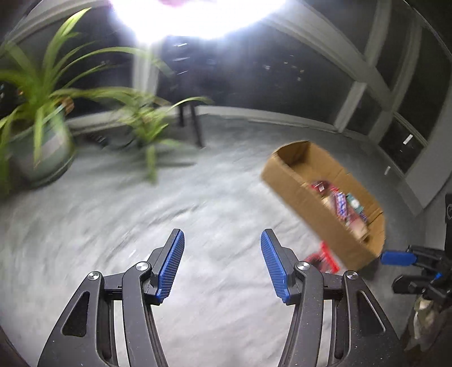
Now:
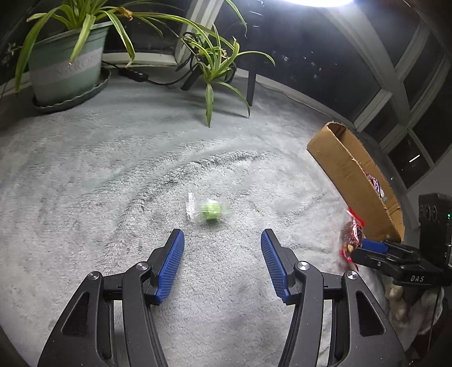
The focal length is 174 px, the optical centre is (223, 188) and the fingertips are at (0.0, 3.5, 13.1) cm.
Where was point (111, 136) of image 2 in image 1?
[82, 208]
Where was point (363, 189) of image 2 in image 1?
[320, 212]
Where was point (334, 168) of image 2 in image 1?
[288, 195]
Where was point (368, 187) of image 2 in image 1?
[324, 210]
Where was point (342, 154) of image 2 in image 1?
[291, 182]
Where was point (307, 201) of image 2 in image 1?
[252, 239]
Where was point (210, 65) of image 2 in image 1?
[147, 128]
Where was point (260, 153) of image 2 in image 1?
[200, 202]
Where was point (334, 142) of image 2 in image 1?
[281, 171]
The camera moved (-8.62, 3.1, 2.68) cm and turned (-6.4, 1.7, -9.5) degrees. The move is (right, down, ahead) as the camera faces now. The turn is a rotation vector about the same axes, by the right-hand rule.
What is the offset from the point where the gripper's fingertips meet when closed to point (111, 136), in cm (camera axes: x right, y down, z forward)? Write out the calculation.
In image 1: (82, 208)
Lens distortion: too large to triangulate
Estimated depth ~ 15.2 cm
Right of the camera ~ -11.9 cm
Down from the camera ~ -5.5 cm
From the fingertips = (right, down, depth) - fingertips = (-11.9, -5.5, 15.2) - (0.0, 3.5, 13.1) = (-11.9, -9.0, 2.1) cm
Between the fingers? no
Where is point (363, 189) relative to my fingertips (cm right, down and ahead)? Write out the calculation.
In image 1: (320, 212)
Lens distortion: too large to triangulate
Estimated depth ~ 20.4 cm
Right of the camera ~ 21.6 cm
Down from the camera ~ 0.2 cm
From the fingertips = (right, down, depth) - fingertips = (21.6, 0.2, 20.4) - (0.0, 3.5, 13.1) = (21.6, -3.3, 7.3) cm
Between the fingers? no
